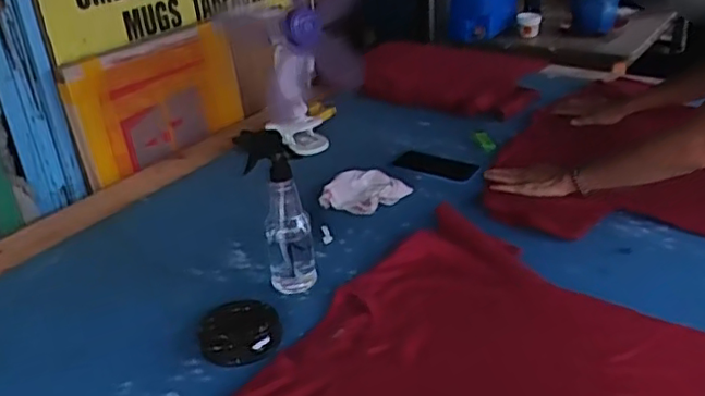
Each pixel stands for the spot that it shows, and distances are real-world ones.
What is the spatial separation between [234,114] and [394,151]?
52.7 centimetres

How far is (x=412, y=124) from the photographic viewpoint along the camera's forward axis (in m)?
1.512

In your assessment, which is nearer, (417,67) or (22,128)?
(22,128)

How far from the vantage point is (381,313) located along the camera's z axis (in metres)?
0.937

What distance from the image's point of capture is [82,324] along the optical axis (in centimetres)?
100.7

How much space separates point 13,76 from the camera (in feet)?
4.328

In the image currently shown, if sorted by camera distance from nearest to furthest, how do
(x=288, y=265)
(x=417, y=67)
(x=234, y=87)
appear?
1. (x=288, y=265)
2. (x=234, y=87)
3. (x=417, y=67)

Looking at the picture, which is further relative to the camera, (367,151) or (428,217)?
(367,151)

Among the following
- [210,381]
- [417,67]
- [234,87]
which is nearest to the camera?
[210,381]

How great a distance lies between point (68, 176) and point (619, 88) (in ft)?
4.207

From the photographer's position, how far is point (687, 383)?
76.6 centimetres

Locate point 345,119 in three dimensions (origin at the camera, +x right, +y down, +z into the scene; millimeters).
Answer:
(-15, -184, 1548)

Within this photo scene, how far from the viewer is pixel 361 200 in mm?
1210

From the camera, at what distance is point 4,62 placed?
51.19 inches

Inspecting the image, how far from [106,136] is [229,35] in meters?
0.427

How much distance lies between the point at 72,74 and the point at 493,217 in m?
0.872

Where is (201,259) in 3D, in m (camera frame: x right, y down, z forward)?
(-0.253, 0.103, 1.118)

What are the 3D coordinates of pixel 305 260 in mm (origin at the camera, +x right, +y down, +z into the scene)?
(-75, 100, 1064)

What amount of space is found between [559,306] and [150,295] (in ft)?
2.035

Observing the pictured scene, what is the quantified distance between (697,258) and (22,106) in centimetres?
127.5

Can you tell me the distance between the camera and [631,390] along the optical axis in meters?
0.787

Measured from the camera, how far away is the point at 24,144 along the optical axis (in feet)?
4.517

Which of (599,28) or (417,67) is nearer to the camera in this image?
(417,67)
